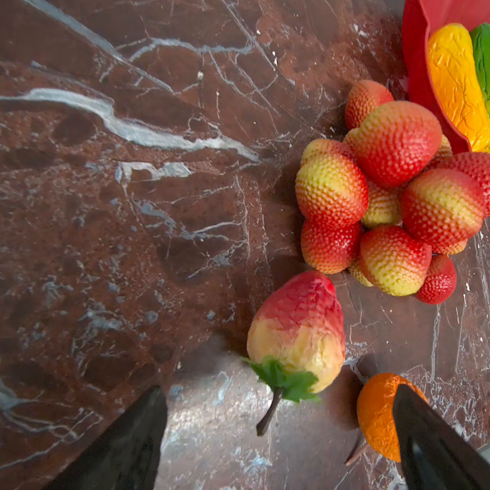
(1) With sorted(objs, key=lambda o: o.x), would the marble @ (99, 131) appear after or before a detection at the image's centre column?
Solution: Before.
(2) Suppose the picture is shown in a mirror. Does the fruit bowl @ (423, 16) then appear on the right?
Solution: No.
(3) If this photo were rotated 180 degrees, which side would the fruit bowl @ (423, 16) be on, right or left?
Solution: Left.
